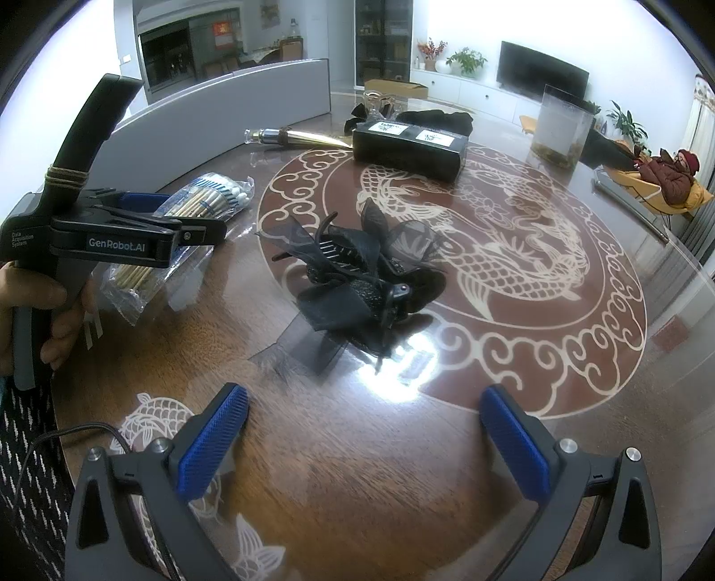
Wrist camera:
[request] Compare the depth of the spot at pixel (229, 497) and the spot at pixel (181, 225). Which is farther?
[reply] I'd go with the spot at pixel (181, 225).
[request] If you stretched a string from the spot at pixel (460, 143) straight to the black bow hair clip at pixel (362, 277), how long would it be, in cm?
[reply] I get 18.9cm.
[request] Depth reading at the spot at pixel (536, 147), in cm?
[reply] 30.6cm.
